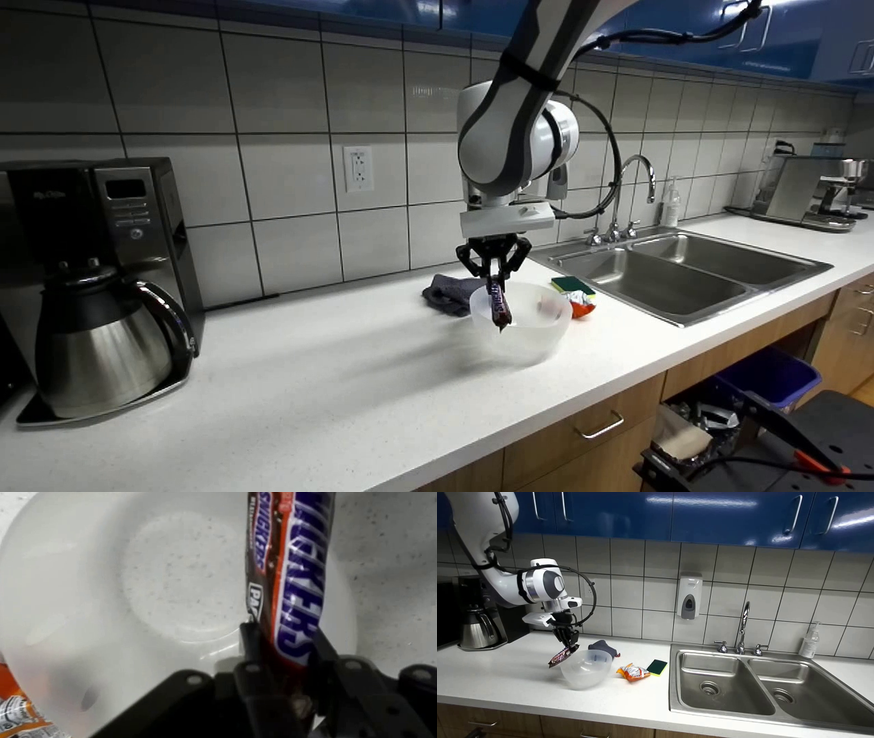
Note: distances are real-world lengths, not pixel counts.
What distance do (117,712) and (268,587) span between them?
21.1 cm

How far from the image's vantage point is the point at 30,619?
9.96 inches

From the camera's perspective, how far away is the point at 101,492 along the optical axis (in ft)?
0.77

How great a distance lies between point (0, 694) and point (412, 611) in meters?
0.32

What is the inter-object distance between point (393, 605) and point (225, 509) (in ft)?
0.46

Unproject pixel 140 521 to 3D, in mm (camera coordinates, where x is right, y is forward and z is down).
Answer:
(-55, 282, -65)

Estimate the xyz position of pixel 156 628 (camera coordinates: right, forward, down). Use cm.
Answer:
(-4.9, 32.2, 1.0)

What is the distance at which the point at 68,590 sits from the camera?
285 mm

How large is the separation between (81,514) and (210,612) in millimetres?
119

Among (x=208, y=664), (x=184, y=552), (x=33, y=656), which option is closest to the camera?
(x=33, y=656)

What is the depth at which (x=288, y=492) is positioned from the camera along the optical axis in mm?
135

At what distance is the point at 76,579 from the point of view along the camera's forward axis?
0.945ft

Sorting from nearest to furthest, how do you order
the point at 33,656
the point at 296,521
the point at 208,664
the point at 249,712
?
1. the point at 249,712
2. the point at 296,521
3. the point at 33,656
4. the point at 208,664

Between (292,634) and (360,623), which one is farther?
(360,623)

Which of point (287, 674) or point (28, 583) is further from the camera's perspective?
point (28, 583)

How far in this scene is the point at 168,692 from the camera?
11.4 centimetres

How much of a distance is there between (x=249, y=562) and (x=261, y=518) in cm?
1.7

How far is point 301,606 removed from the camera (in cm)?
14.1

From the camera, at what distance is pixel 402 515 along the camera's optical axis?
0.27 meters

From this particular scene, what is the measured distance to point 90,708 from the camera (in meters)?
0.30

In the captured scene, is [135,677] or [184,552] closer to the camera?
[184,552]

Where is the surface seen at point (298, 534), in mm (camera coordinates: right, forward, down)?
(27, 137, -27)
